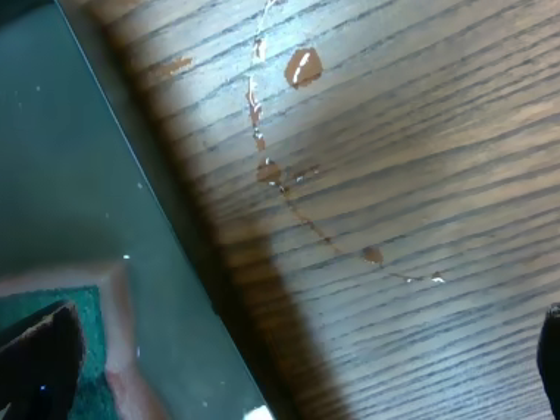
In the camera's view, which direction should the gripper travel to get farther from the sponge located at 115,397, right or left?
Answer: Right.
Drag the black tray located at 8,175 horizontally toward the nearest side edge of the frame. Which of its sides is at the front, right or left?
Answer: Left.
